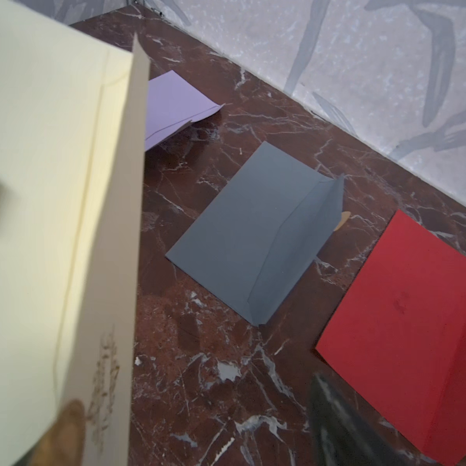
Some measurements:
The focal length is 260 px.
1. In the camera image, which way should you not move to go from the red envelope at (429, 338) toward the purple envelope at (178, 104), right or left?
Right
2. Which vertical edge of the frame is not the closest one to the red envelope at (429, 338), right or left?
Left
3. Trimming the image upward from its lower edge, which of the purple envelope at (178, 104) or the red envelope at (429, 338) is the first to be trimmed off?
The red envelope
